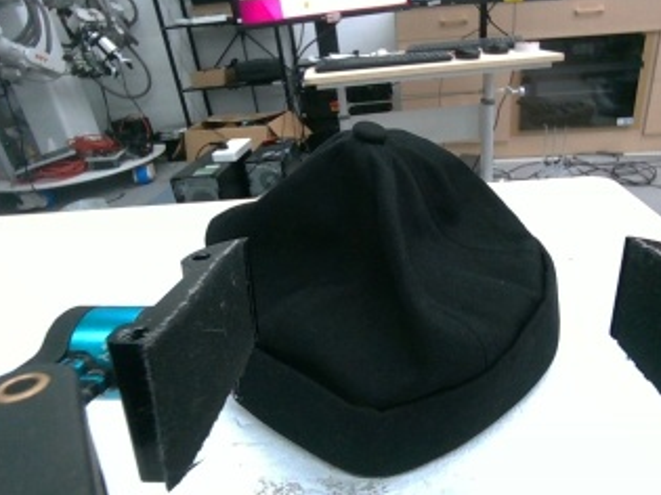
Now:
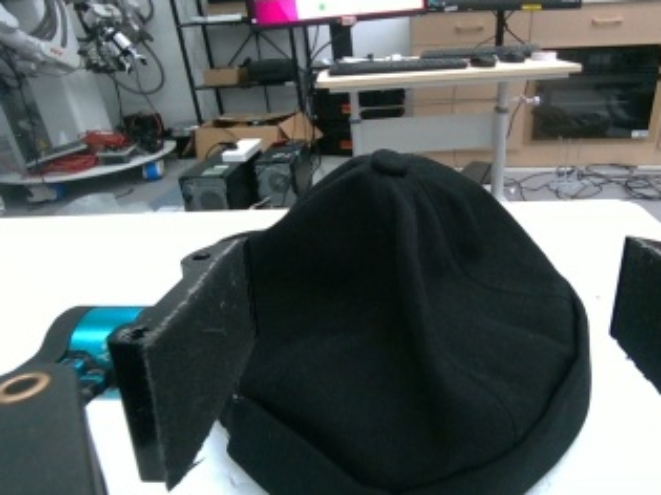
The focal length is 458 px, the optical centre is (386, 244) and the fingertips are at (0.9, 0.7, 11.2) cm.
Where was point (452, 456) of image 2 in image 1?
[430, 377]
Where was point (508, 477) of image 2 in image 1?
[481, 397]
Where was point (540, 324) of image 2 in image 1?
[511, 274]
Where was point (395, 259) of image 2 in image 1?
[377, 216]
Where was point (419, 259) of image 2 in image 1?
[398, 215]
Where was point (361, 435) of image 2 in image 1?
[351, 365]
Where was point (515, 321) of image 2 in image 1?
[488, 272]
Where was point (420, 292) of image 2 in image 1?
[400, 243]
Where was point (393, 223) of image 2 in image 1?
[374, 184]
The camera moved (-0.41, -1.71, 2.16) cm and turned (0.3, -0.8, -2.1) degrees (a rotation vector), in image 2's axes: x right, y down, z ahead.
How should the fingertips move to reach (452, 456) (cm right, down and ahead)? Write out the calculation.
Same point in image 1: (430, 377)
Lens distortion: small
With the camera's turn undone = (430, 377) rotated by (-0.3, 0.8, 2.1) degrees = (432, 381)
Disparity in y = 381 - 456 = -75 px
Pixels from centre = 381 - 244 = 137 px
Depth = (focal length * move down - pixels from centre * move ahead) / disparity = (458 * (-1.71) - 137 * 2.16) / (-75) = (-783.18 - 295.92) / (-75) = -1079.1 / (-75) = 14.4 cm
Right of the camera = (x - centre x) * depth / focal length = (452 - 386) * 14.4 / 458 = 2.1 cm
Down from the camera = (y - centre y) * depth / focal length = (456 - 244) * 14.4 / 458 = 6.7 cm
Offset = (right, down, depth) - fingertips = (2.1, 6.7, 14.4) - (0.9, 0.7, 11.2) = (1.2, 6.0, 3.2) cm
Between the fingers? no
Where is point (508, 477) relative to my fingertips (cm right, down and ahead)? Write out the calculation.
Same point in image 1: (481, 397)
Lens distortion: small
With the camera's turn undone = (481, 397) rotated by (-0.3, 0.8, 2.1) degrees = (482, 404)
Disparity in y = 404 - 477 = -73 px
Pixels from centre = 404 - 244 = 160 px
Depth = (focal length * move down - pixels from centre * move ahead) / disparity = (458 * (-1.71) - 160 * 2.16) / (-73) = (-783.18 - 345.6) / (-73) = -1128.78 / (-73) = 15.5 cm
Right of the camera = (x - centre x) * depth / focal length = (508 - 386) * 15.5 / 458 = 4.1 cm
Down from the camera = (y - centre y) * depth / focal length = (477 - 244) * 15.5 / 458 = 7.9 cm
Offset = (right, down, depth) - fingertips = (4.1, 7.9, 15.5) - (0.9, 0.7, 11.2) = (3.2, 7.2, 4.3) cm
Between the fingers? no
